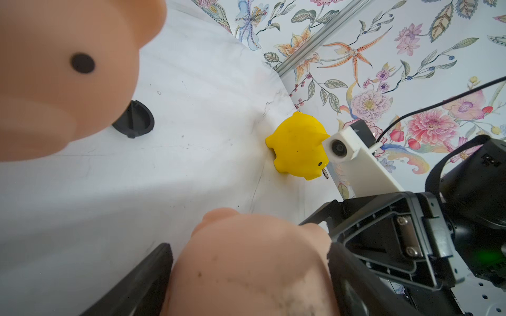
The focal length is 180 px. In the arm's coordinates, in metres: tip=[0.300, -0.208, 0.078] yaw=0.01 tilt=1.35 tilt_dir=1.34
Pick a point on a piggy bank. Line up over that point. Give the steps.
Piggy bank: pixel (250, 267)
Where the gripper would land: (251, 254)
Gap right in the picture ≈ -0.017 m
Gap up in the picture ≈ -0.011 m
Picture right, in the arm's axes = (cos(yaw), sin(yaw)) = (cos(0.01), sin(0.01)) = (1.000, 0.010)
Picture up, in the arm's axes = (-sin(yaw), cos(yaw)) = (-0.010, 1.000)
Move = gap right · picture right + gap up · picture up = -0.017 · (1.000, 0.010) + (-0.011) · (-0.010, 1.000) = (-0.017, -0.011) m
Target = tip + move = (0.300, -0.208) + (-0.017, -0.011) = (0.283, -0.219) m
Length of the move = √((-0.017)² + (-0.011)²) = 0.02025 m
Lined up already (within 0.02 m)? 0.02025 ≥ 0.02, so no
